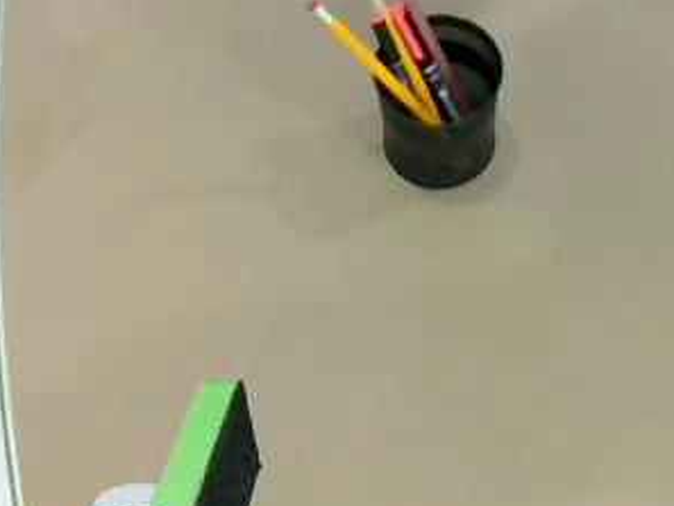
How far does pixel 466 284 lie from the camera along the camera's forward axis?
1.822 ft

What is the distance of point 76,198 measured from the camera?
2.027ft

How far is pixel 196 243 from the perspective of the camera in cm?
59.2

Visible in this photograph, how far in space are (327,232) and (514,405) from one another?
0.175 metres

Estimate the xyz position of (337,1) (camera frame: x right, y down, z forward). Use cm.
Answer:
(-0.3, -20.3, 64.7)

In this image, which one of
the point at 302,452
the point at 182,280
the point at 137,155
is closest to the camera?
the point at 302,452

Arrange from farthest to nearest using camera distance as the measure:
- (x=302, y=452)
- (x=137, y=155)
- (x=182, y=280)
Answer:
(x=137, y=155)
(x=182, y=280)
(x=302, y=452)

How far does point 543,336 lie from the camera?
0.537 m

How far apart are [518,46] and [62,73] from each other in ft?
1.236

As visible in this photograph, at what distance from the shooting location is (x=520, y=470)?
1.673 ft

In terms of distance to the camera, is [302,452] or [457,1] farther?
[457,1]

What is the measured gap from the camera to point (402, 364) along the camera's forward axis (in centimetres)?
54.4

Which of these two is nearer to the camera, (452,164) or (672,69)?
(452,164)

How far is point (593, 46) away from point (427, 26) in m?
0.170

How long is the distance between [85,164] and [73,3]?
6.42 inches

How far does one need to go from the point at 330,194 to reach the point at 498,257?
128 millimetres

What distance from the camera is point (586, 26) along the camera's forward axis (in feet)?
2.005

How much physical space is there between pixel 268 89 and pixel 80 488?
0.327 m

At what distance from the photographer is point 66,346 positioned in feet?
1.901

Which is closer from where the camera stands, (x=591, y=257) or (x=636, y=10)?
(x=591, y=257)

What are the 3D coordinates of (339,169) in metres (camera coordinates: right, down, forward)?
(0.001, -0.061, 0.598)

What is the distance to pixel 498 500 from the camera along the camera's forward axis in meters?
0.505

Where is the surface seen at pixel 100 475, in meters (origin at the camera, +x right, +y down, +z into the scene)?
(-0.165, 0.155, 0.545)
